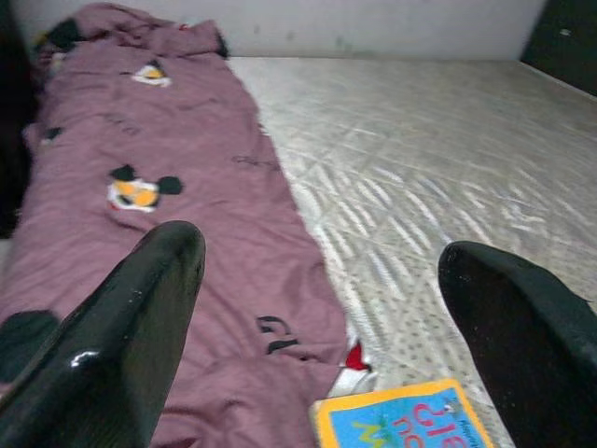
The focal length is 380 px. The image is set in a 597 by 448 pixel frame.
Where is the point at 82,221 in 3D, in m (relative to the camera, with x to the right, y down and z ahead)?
(-0.321, 0.002, 0.558)

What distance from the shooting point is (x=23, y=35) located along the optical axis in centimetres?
103.3

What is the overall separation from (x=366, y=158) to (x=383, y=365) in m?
0.487

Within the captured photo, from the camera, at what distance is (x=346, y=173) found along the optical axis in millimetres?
774

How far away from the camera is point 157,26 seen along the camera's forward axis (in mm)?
1086

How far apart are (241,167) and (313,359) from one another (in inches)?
15.77

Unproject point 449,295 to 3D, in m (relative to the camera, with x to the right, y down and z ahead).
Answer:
(0.039, 0.019, 0.098)

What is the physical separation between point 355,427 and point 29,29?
125.7cm

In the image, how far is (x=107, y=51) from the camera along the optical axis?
3.199 feet

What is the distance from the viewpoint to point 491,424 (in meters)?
0.415

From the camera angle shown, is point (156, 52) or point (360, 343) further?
point (156, 52)

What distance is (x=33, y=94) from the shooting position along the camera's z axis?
1.041 meters

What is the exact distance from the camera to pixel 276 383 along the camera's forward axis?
36.6cm

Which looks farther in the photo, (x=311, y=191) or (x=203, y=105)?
(x=203, y=105)

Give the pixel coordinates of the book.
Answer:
(401, 424)

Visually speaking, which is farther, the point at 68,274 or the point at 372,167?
the point at 372,167

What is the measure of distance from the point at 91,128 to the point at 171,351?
790mm

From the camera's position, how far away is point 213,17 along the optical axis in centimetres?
116.6
